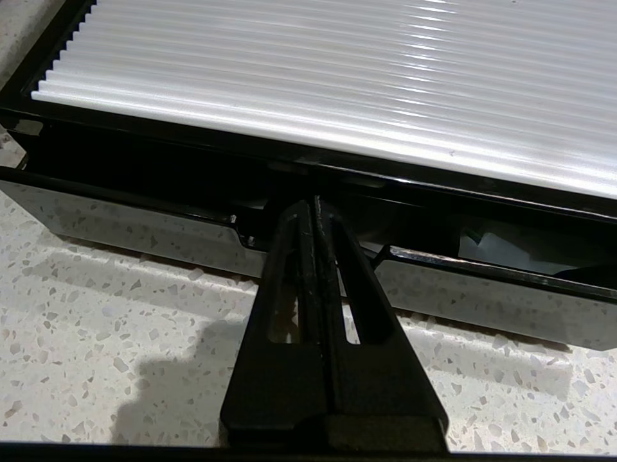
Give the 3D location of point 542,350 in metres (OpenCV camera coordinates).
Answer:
(0.089, 0.046, 0.166)

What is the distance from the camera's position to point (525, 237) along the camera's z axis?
129 mm

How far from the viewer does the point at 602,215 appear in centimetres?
11.7

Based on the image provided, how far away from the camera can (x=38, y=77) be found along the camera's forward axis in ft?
0.426

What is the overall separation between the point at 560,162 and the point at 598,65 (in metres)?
0.046

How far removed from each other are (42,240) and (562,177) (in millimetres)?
197

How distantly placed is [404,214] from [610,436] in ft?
0.366

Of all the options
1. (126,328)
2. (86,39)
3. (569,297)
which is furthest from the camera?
(126,328)

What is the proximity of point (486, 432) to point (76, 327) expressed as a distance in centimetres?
15.9

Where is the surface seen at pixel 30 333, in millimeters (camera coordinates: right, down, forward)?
(-111, 41, 157)

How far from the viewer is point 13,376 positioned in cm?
15.0

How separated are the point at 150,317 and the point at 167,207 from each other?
0.061 m

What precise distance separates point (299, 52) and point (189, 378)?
0.404 ft

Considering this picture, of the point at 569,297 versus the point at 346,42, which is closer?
the point at 569,297

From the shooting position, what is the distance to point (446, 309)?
5.78 inches

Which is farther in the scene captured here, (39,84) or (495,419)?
(495,419)

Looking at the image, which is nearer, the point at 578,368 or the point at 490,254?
the point at 490,254

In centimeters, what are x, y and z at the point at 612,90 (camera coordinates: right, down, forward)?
(9.5, -4.4, 13.8)

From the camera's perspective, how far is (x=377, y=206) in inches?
5.19

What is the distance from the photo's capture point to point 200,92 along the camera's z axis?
0.130 metres

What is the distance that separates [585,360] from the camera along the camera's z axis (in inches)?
6.52

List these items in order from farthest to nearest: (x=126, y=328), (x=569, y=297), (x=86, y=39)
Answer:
(x=126, y=328), (x=86, y=39), (x=569, y=297)

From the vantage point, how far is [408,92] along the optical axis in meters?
0.133
